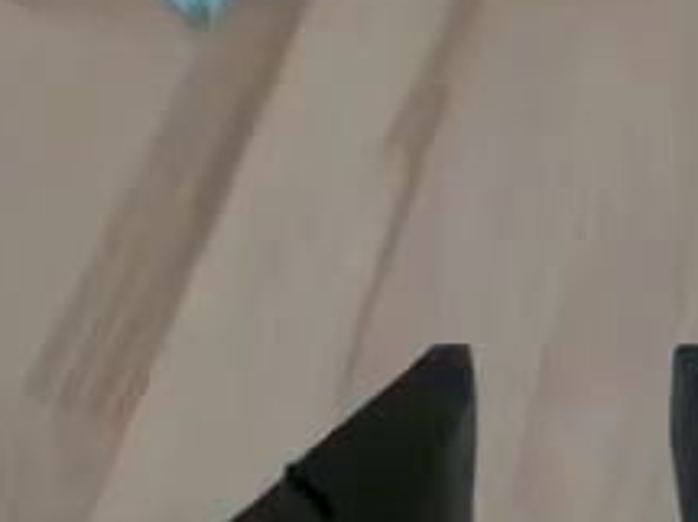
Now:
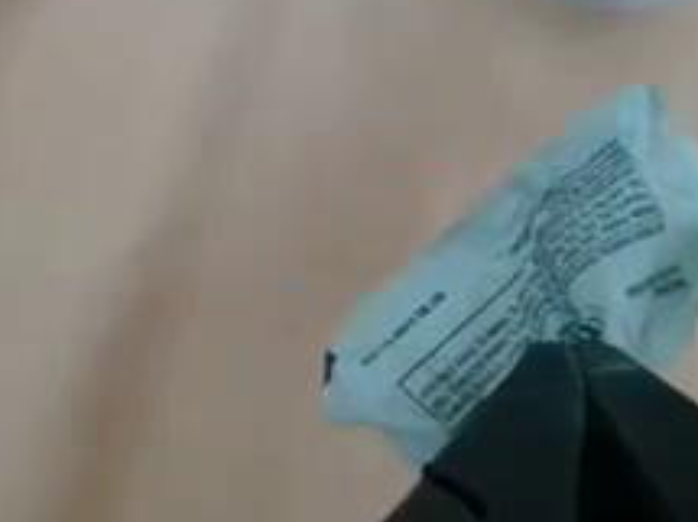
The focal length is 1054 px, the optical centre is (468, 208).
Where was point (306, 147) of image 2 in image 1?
out of view
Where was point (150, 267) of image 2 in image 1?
out of view
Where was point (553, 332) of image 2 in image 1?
moved
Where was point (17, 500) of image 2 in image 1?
out of view
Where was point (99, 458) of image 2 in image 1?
out of view
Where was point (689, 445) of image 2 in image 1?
on the gripper
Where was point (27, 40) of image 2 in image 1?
out of view
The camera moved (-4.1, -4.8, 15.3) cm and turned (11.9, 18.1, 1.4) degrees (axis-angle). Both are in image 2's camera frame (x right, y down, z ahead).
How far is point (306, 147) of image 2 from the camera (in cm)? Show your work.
In image 1: out of view, so can't triangulate
Depth ≈ 22.0 cm
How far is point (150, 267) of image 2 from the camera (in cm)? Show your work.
In image 1: out of view, so can't triangulate
Depth ≈ 18.8 cm
